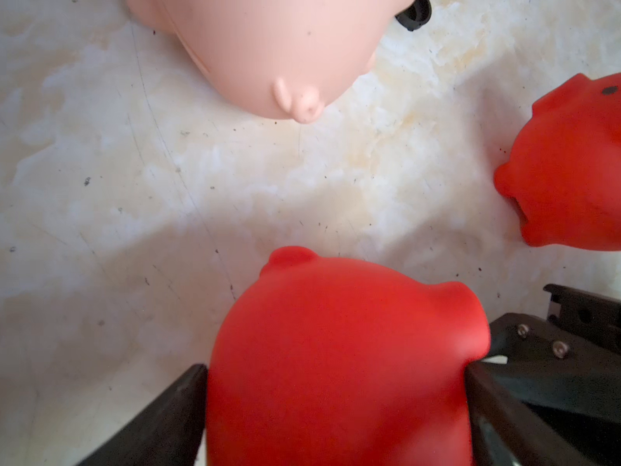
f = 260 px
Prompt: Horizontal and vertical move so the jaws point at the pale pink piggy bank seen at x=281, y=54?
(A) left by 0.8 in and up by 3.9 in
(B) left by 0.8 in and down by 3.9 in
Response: (A)

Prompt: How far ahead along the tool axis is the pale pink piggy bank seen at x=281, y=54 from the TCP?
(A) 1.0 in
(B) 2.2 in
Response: (B)

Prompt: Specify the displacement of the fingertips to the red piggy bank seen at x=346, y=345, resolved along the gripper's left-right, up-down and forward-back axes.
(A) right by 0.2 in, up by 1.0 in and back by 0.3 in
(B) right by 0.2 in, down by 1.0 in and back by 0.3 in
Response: (A)

